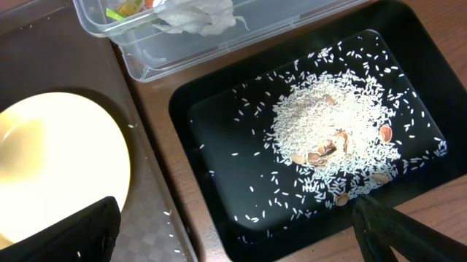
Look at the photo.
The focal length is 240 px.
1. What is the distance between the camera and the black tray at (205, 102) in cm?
27.4
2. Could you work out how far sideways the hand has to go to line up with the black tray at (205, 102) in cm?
left 3.1
